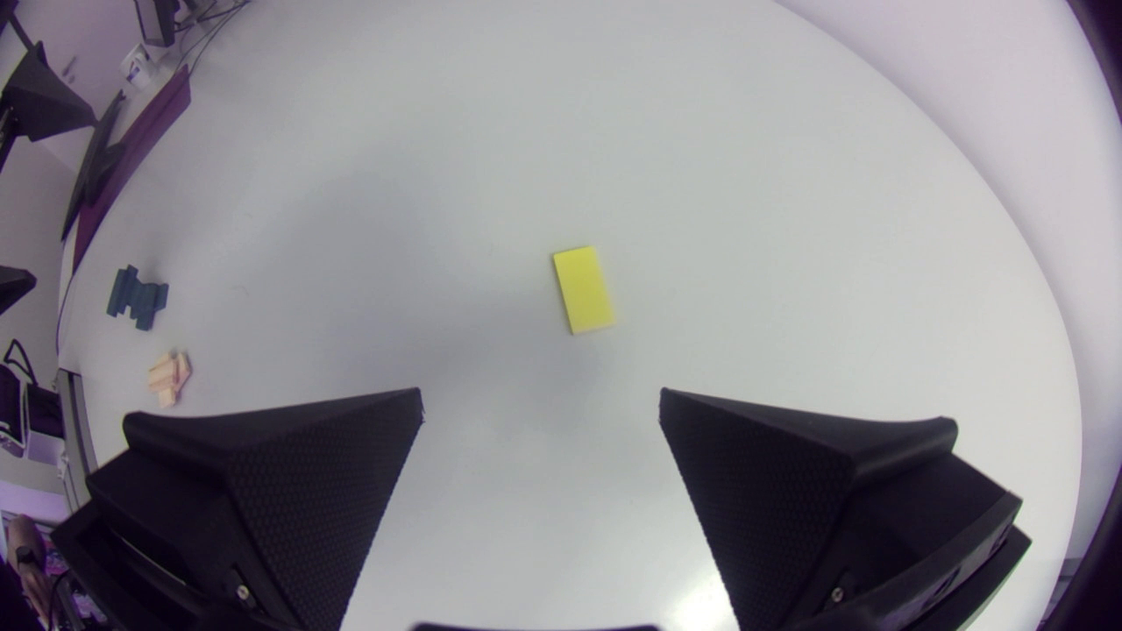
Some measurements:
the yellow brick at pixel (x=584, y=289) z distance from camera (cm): 19.4
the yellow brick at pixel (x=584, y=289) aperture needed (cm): 2.3
